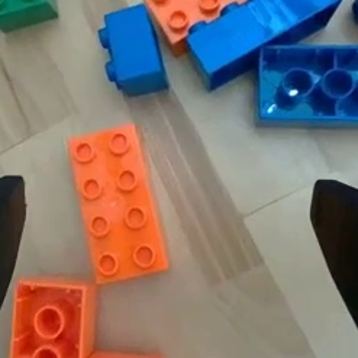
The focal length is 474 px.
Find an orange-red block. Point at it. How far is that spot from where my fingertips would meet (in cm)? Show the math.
Where the fingertips would meet: pixel (176, 193), depth: about 10.9 cm
Orange-red block: pixel (121, 204), depth: about 20.1 cm
Forward = object depth - fingertip depth = 20.1 - 10.9 = 9.2 cm
Right of the fingertips: about -1.5 cm
Down from the fingertips: about 2.0 cm
Straight-line distance = sqrt(forward^2 + right^2 + down^2) = sqrt(9.2^2 + (-1.5)^2 + 2.0^2) = 9.5 cm
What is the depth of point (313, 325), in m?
0.195
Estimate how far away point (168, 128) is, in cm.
22.3
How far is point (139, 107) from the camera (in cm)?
22.7
